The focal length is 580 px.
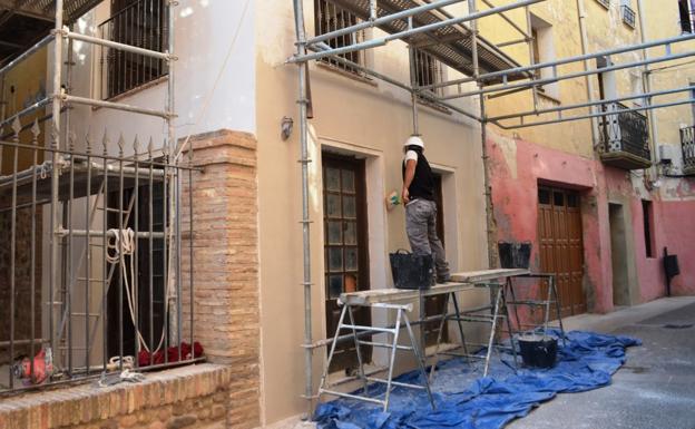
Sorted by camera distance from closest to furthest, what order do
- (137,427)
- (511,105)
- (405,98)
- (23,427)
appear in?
1. (23,427)
2. (137,427)
3. (405,98)
4. (511,105)

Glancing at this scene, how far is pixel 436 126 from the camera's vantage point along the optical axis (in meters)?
8.10

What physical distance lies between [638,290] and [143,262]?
39.6 feet

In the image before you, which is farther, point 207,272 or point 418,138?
point 418,138

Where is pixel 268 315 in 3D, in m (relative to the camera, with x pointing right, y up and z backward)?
(-0.71, -0.92, -5.24)

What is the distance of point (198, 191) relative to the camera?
5.15 metres

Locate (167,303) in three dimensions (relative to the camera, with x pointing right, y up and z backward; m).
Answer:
(-1.58, -0.78, -5.09)

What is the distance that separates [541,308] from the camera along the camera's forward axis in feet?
35.0

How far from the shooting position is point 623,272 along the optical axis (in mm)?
13734

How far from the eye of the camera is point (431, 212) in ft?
20.4

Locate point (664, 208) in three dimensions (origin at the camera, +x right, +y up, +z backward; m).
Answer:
(8.86, 0.16, -16.19)

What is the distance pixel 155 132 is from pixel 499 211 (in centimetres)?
558

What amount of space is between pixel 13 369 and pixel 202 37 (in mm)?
3420

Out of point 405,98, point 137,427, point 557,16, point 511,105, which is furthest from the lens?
point 557,16

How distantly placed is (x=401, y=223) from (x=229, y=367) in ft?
9.96

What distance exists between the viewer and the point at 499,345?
25.5 ft

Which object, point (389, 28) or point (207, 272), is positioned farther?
point (389, 28)

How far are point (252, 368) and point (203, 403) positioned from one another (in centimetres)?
53

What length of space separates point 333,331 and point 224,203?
2160 mm

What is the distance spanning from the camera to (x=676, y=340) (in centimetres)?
872

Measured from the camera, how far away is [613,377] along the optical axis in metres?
6.73

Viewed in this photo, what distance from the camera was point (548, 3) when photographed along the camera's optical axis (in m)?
11.7

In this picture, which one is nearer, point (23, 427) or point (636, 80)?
point (23, 427)
